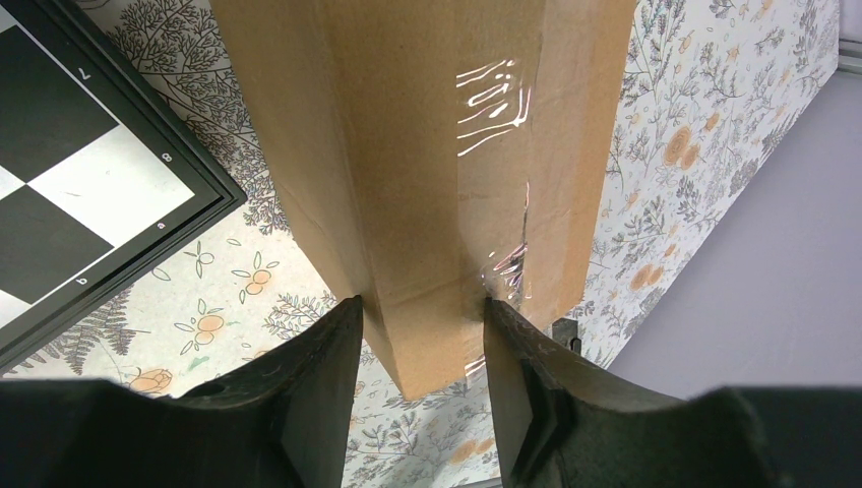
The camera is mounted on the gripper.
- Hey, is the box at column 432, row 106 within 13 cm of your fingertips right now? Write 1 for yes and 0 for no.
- 1
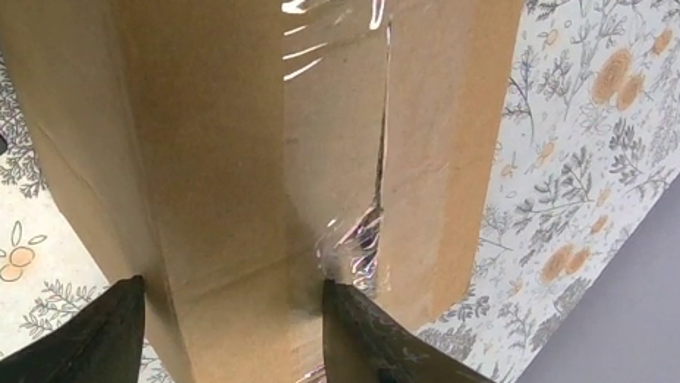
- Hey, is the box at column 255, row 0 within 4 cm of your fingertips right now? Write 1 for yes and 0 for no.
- 0
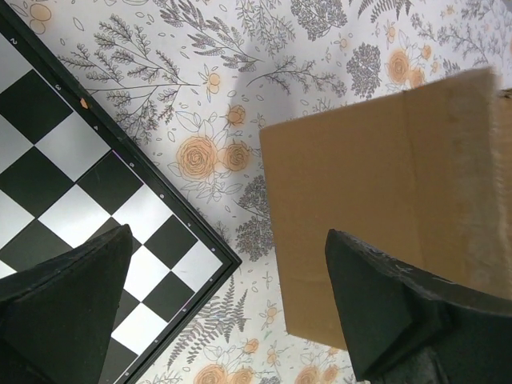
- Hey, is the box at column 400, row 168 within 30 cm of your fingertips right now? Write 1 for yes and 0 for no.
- 1
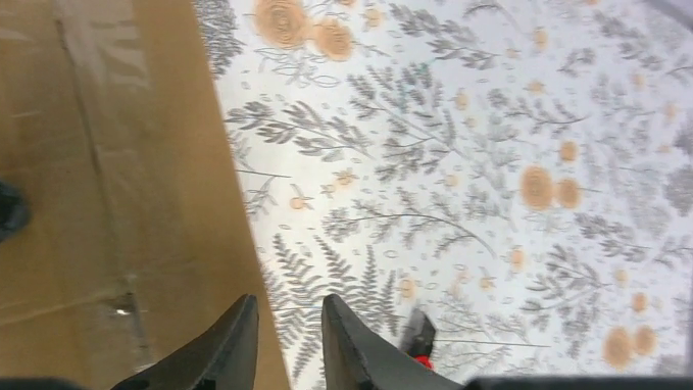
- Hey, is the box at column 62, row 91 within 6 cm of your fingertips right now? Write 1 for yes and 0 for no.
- 0
